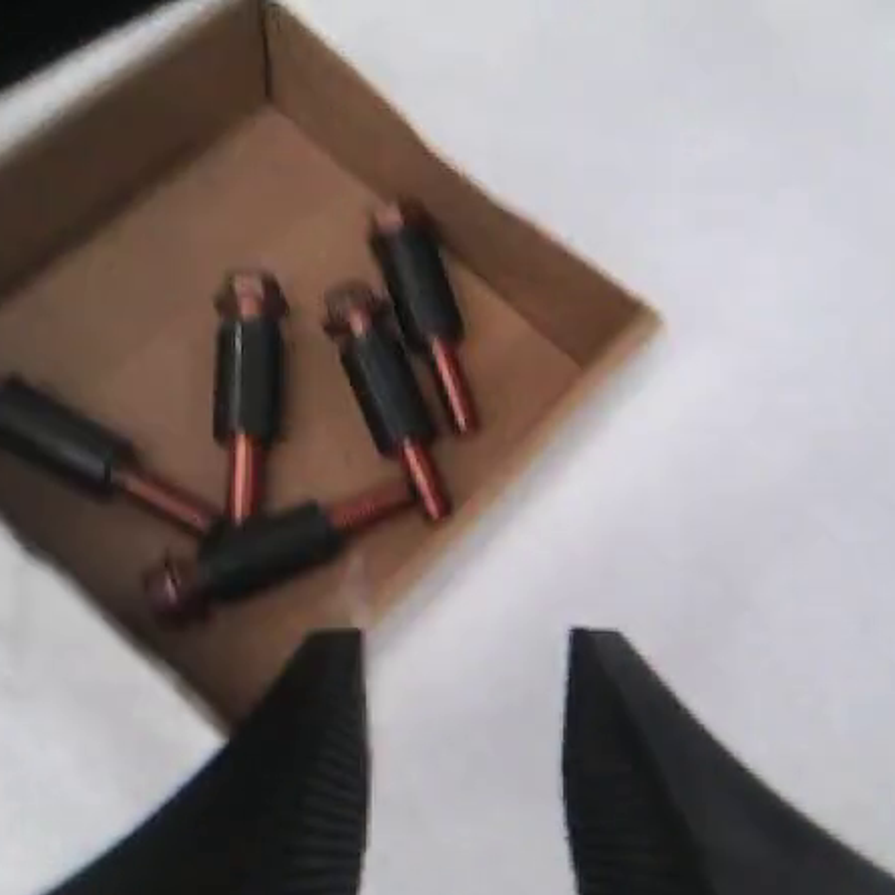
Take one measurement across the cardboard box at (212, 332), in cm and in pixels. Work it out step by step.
Physical size ~ 17.8 cm
Edge pixels: (31, 544), (397, 117)
Size in pixels = sqrt((397 - 31)**2 + (544 - 117)**2) = 562 px
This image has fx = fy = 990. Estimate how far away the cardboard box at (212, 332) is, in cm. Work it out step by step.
Depth = focal length * physical size / size in pixels = 990 * 17.8 / 562 = 31.4 cm
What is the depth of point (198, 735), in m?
0.270
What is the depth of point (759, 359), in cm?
32.4
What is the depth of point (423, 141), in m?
0.328
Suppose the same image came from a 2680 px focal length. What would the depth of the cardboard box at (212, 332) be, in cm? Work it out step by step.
Depth = focal length * physical size / size in pixels = 2680 * 17.8 / 562 = 84.9 cm
